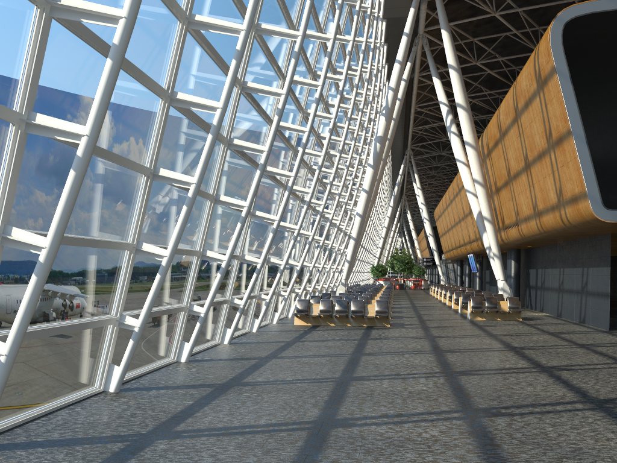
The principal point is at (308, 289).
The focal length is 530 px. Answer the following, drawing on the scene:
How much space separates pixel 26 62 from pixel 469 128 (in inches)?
827

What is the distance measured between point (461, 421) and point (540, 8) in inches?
1323

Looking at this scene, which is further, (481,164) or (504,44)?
(504,44)

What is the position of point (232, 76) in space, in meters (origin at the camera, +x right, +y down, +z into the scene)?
(-1.06, -2.99, 7.48)

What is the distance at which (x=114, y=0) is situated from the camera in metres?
6.04

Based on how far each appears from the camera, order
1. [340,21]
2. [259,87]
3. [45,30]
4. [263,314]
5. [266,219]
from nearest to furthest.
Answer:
1. [45,30]
2. [259,87]
3. [266,219]
4. [263,314]
5. [340,21]

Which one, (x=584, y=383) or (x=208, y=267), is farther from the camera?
(x=208, y=267)

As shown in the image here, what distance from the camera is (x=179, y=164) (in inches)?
343

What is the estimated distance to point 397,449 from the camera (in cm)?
539

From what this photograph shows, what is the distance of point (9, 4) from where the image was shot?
4.67 m

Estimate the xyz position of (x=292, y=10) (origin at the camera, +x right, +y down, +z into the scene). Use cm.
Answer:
(-37, -646, 1232)

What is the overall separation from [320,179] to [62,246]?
15351 mm

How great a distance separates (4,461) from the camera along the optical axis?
16.5ft

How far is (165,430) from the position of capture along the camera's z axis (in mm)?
6007

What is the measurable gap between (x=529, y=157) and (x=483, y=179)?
253 inches

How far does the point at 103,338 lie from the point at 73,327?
1.02 metres

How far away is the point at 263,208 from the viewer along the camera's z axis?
14.2 metres

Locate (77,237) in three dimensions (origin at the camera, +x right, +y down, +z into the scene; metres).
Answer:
(-2.78, -0.62, 6.39)

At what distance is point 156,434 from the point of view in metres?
5.85

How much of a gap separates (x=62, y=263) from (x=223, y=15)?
5.17 meters

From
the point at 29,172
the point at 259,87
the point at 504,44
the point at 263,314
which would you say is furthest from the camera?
the point at 504,44

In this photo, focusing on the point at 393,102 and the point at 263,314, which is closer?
the point at 263,314

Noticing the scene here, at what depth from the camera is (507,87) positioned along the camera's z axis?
149 feet
